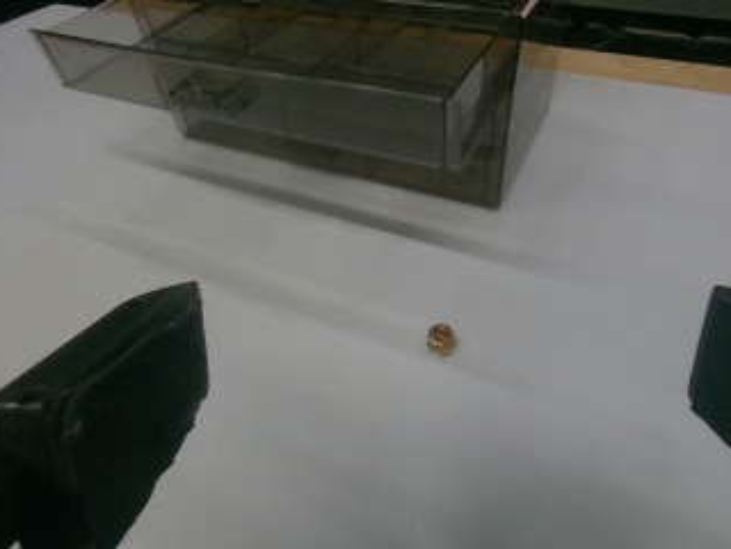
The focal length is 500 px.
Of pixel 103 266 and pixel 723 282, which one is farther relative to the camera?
pixel 103 266

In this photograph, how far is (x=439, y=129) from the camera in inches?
7.04

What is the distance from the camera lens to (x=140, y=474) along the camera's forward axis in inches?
2.71

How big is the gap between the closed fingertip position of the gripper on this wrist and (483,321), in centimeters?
12.1

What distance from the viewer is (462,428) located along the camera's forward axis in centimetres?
19.2

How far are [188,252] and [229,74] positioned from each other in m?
0.108

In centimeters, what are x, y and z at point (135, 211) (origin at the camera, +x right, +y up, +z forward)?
(-13.9, 3.8, 30.9)

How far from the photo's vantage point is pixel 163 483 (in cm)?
19.1

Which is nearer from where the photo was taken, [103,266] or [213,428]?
[213,428]

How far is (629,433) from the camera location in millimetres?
183

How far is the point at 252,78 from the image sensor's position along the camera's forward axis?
0.205 m

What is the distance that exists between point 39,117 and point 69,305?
231mm

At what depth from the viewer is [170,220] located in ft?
0.981

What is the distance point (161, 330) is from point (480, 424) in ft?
0.492

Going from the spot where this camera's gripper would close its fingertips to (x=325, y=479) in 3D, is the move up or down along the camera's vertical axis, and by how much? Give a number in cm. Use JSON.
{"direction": "down", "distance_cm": 6.7}

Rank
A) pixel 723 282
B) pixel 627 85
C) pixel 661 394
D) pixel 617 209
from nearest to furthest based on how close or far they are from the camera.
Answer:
pixel 661 394
pixel 723 282
pixel 617 209
pixel 627 85

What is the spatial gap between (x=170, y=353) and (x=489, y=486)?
0.142 meters

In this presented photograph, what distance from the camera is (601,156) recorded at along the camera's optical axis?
0.303m

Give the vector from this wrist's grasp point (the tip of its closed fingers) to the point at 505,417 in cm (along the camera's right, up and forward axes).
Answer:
(4.0, -4.8, 8.2)

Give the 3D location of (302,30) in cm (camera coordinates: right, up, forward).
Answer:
(-3.2, 12.6, 25.8)

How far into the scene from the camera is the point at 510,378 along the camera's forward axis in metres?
0.205

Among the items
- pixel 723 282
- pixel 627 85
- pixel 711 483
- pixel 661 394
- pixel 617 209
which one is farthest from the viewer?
pixel 627 85

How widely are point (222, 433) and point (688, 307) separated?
0.213 metres

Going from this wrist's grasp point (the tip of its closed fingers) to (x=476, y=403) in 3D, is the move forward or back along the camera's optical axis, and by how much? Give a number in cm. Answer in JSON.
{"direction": "forward", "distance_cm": 8.7}

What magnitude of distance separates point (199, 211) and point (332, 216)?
0.081 m

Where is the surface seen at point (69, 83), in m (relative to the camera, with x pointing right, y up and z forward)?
(-0.157, 0.102, 0.272)

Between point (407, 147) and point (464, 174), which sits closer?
point (407, 147)
